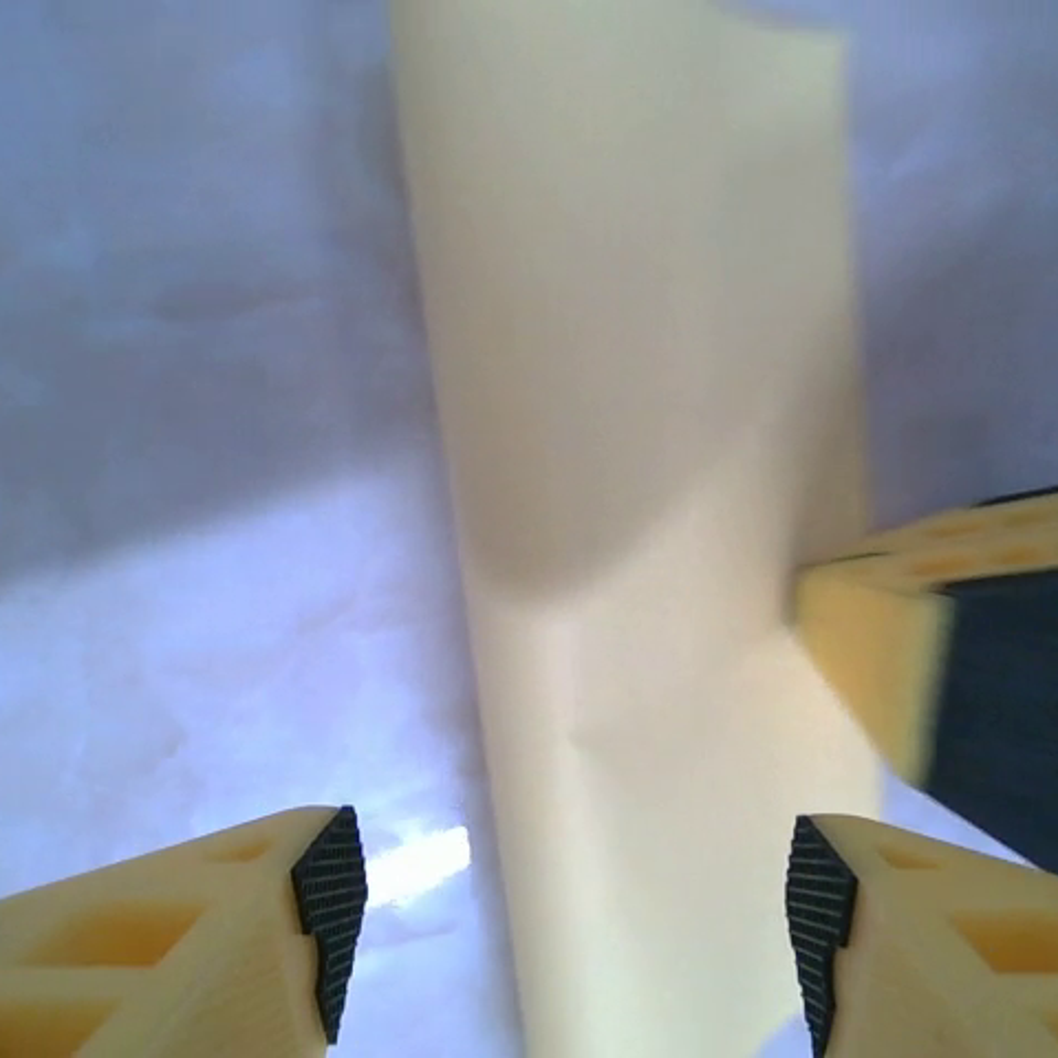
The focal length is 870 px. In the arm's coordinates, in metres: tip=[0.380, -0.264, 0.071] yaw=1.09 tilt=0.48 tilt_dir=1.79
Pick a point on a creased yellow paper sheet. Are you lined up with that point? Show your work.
Creased yellow paper sheet: at (624, 164)
Spot straight below the gripper: (445, 684)
Offset right in the image ≈ 0.031 m
Offset up in the image ≈ 0.088 m
Image right, in the arm's axes = (cos(yaw), sin(yaw)) = (cos(1.09), sin(1.09)) = (0.462, 0.887)
Image up, in the arm's axes = (-sin(yaw), cos(yaw)) = (-0.887, 0.462)
Move = offset right * image right + offset up * image up = 0.031 * (0.462, 0.887) + 0.088 * (-0.887, 0.462) = (-0.064, 0.068) m
Goal = tip + move = (0.380, -0.264) + (-0.064, 0.068) = (0.316, -0.196) m
Distance to move = sqrt((-0.064)^2 + 0.068^2) = 0.093 m
Lined up (within 0.02 m)? 0.093 >= 0.02, so no
